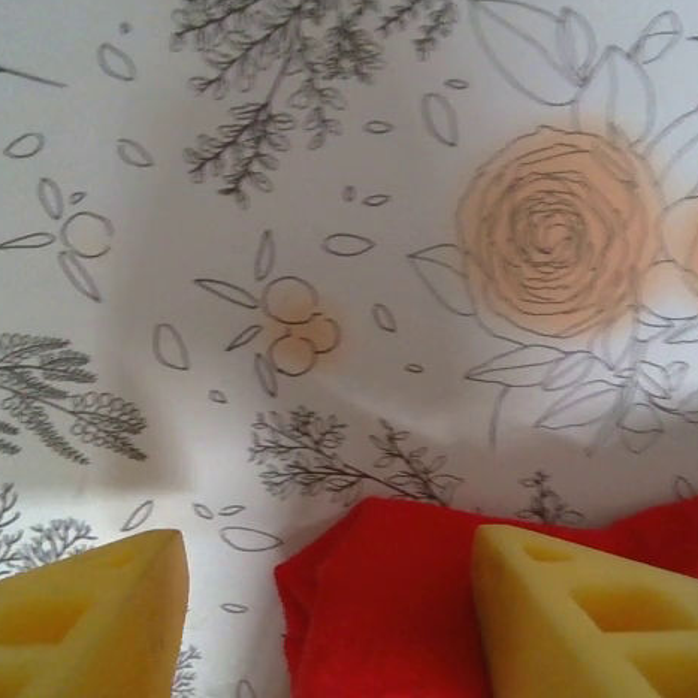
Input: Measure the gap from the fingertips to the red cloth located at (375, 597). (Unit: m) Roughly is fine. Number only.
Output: 0.01
